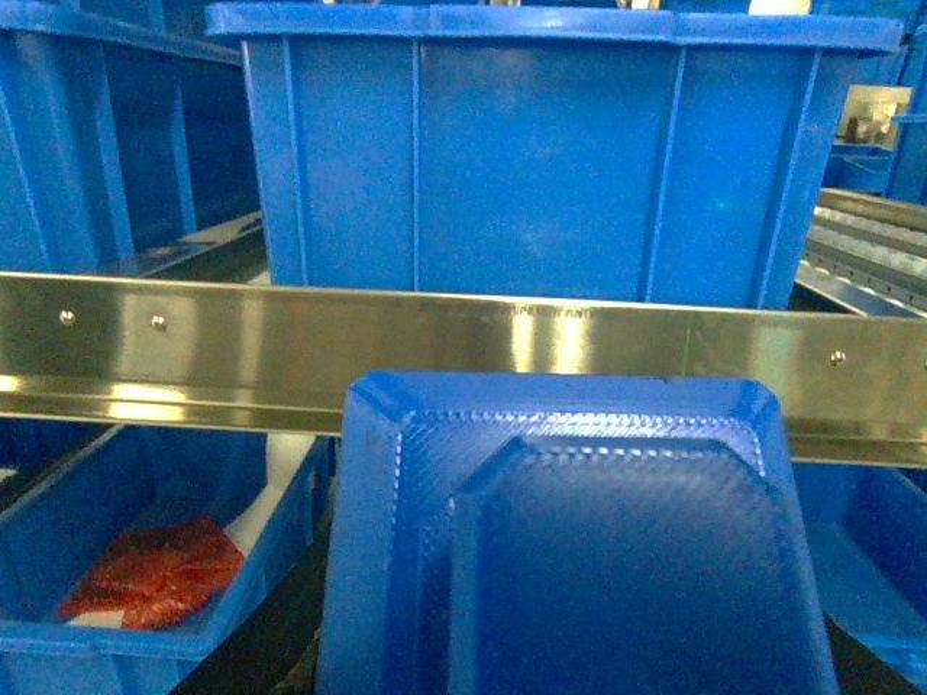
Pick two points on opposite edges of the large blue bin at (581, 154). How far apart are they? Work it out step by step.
Physical size ≈ 31.1 cm
Opposite edges: (255, 142), (824, 163)
Size in the image = √((824 − 255)² + (163 − 142)²) = 569 px
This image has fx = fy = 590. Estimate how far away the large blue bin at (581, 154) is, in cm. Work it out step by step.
Distance from the camera = focal length × physical size / size in the image = 590 × 31.1 / 569 = 32.2 cm
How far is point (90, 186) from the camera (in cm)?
36.6
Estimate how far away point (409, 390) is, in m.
0.08
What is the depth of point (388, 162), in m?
0.32
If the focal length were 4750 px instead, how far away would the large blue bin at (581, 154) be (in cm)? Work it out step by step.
Distance from the camera = focal length × physical size / size in the image = 4750 × 31.1 / 569 = 259.6 cm
